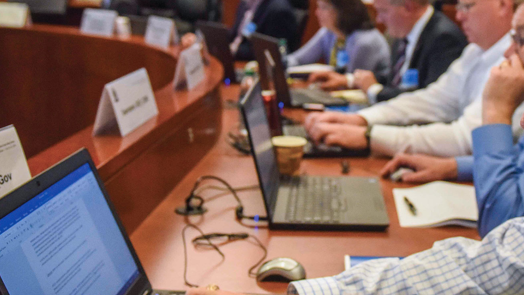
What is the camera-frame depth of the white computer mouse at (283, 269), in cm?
132.8
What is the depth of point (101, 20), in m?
4.070
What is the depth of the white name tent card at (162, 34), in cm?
364.6
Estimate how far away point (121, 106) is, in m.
1.685
